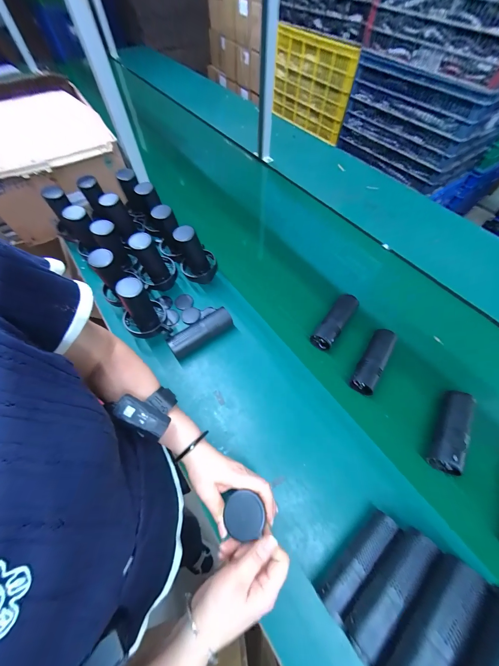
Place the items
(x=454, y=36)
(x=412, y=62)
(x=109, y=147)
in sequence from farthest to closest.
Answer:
(x=412, y=62) > (x=454, y=36) > (x=109, y=147)

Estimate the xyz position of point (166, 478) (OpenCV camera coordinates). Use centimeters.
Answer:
(-13.4, 23.4, 39.2)

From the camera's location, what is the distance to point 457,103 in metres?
1.089

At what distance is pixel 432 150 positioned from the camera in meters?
1.268

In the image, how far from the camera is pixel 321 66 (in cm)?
149.1

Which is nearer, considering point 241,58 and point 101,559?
point 101,559

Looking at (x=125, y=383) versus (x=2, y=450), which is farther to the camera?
(x=125, y=383)

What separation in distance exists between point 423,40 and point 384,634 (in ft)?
6.419

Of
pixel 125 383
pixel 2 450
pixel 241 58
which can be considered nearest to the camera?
pixel 2 450

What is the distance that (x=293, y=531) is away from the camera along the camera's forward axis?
0.432 m

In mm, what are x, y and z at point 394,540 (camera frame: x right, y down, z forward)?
(224, 322, 377)

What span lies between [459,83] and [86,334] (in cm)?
175.3

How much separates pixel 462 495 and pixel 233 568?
0.540m

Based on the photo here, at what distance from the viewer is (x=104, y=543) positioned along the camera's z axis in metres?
0.199

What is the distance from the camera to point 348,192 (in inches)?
39.47

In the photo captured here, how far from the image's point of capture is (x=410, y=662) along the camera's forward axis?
0.271 metres

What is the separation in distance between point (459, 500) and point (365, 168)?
1.213 metres

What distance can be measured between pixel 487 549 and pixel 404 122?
173.8 cm

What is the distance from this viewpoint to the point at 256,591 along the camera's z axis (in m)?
0.266

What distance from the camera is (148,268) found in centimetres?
63.4

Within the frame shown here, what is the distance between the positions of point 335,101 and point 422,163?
0.660 meters

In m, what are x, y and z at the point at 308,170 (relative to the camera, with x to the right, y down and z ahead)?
(0.239, -0.658, 0.985)

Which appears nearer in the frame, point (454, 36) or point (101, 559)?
point (101, 559)
